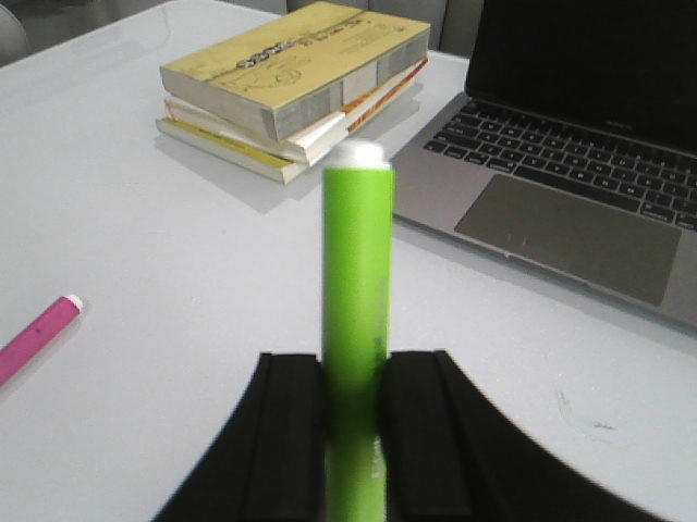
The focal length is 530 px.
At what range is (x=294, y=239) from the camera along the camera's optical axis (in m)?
0.396

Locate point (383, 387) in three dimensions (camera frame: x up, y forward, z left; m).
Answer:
(-0.028, 0.106, -0.008)

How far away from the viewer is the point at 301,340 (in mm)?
327

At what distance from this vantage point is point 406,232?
0.399 meters

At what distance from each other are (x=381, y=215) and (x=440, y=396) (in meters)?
0.035

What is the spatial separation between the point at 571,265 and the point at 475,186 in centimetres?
10.1

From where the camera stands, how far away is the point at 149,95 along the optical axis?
0.563 meters

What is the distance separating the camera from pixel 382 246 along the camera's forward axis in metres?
0.105

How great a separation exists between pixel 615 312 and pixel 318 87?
26.8cm

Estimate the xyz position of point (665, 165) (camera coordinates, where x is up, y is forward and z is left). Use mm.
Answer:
(68, 444, -263)

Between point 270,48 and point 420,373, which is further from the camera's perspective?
point 270,48

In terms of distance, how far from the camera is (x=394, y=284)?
36.1 centimetres

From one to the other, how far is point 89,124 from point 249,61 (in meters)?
0.176

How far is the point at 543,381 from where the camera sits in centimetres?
30.4

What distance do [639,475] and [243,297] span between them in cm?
24.2

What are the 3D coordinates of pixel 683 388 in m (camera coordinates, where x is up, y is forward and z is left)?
(-0.078, 0.300, -0.188)

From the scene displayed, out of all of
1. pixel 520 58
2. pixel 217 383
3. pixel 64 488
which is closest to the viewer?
pixel 64 488

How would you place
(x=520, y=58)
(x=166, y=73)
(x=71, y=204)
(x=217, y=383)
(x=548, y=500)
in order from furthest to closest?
(x=520, y=58)
(x=166, y=73)
(x=71, y=204)
(x=217, y=383)
(x=548, y=500)

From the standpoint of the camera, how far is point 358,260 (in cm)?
10.3

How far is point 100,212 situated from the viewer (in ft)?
1.380

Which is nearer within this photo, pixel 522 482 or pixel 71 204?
pixel 522 482

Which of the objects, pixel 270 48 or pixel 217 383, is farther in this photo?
pixel 270 48

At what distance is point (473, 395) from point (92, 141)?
49.2 centimetres
